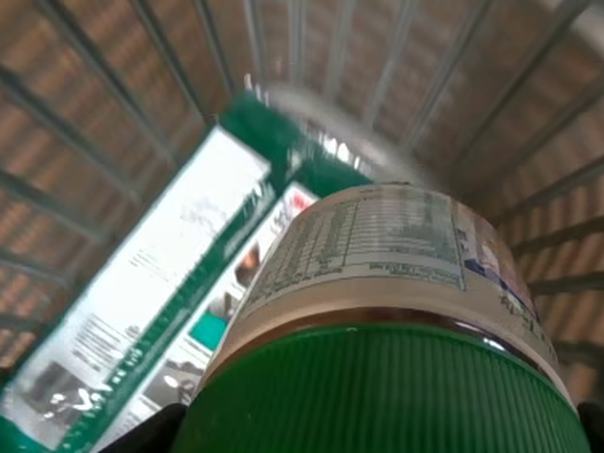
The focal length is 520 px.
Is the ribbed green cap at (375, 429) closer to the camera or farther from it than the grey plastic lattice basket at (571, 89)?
closer

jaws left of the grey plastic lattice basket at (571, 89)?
yep

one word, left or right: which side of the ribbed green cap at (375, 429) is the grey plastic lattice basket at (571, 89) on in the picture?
right

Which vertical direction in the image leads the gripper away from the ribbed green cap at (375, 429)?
down

